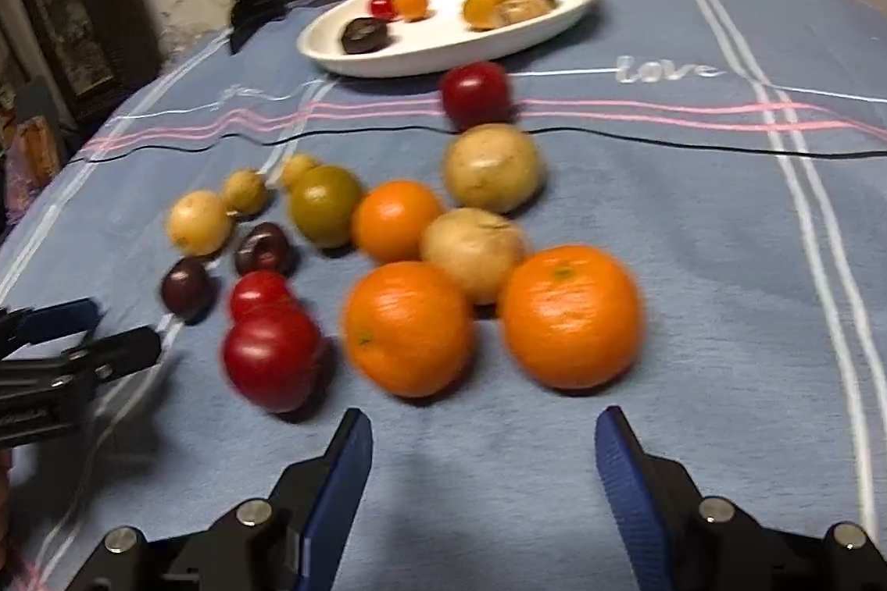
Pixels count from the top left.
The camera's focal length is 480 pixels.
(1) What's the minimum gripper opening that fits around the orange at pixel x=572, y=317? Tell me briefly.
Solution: The orange at pixel x=572, y=317 has a width of 4.3 cm.
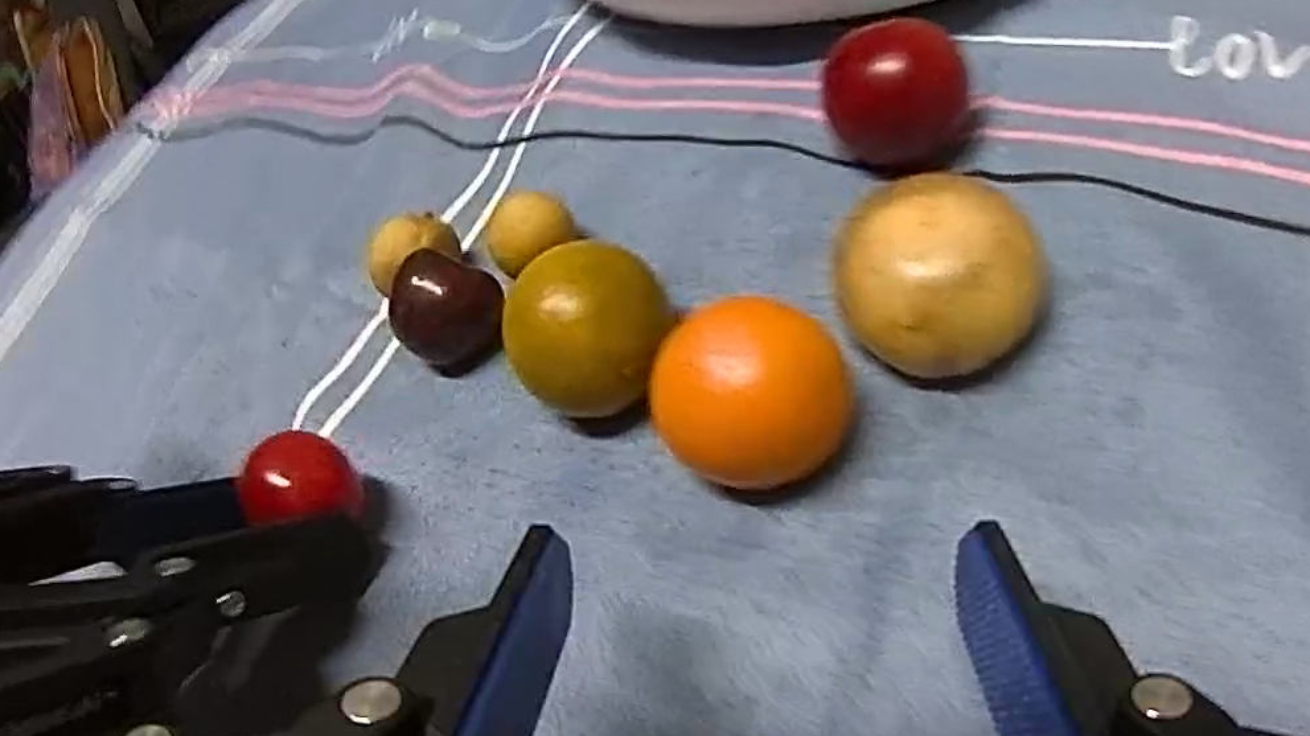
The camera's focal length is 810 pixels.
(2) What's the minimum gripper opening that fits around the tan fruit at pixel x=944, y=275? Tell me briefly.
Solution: The tan fruit at pixel x=944, y=275 has a width of 4.3 cm.
